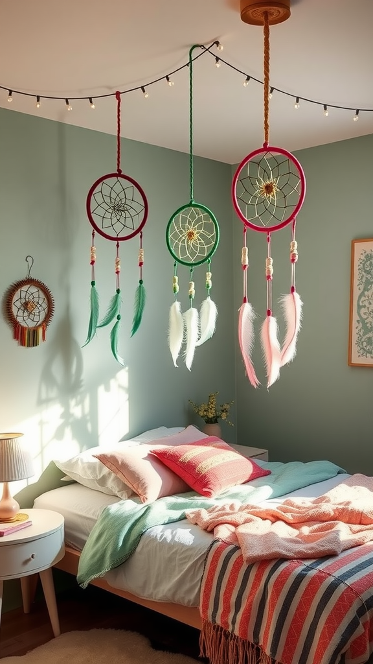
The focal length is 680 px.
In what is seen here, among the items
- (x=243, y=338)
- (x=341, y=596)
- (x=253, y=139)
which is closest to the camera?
(x=341, y=596)

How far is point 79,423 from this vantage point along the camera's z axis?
3908 millimetres

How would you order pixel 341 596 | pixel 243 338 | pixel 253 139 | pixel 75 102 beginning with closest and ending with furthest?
pixel 341 596 → pixel 243 338 → pixel 75 102 → pixel 253 139

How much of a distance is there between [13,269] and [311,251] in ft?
6.56

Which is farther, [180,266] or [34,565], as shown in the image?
[180,266]

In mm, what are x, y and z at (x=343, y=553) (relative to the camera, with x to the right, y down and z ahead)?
(604, 850, 2602)

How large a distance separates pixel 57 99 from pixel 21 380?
4.77 feet

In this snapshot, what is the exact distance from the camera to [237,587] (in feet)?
8.52

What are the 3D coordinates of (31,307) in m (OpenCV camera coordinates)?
(-0.83, -0.13, 3.62)

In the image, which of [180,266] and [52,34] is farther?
[180,266]

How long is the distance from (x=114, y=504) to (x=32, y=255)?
4.57ft

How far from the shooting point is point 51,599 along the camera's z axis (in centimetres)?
327

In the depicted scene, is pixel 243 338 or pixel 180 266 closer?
pixel 243 338

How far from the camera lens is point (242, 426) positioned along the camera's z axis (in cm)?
500

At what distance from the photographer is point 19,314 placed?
358cm

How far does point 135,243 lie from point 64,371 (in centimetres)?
95

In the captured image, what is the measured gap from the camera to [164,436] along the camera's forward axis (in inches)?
160

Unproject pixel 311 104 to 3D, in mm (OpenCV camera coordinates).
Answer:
(649, -1178, 3502)

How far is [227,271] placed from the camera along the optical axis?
4.96 meters

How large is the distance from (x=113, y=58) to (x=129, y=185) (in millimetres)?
1347

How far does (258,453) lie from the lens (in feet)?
14.2

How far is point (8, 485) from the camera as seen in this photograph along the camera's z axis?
326 cm

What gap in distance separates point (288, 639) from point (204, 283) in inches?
110
